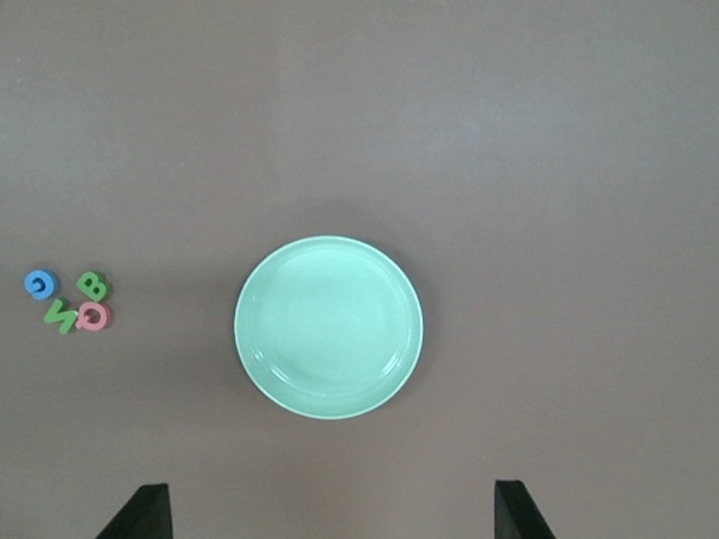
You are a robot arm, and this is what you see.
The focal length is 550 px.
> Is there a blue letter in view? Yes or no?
Yes
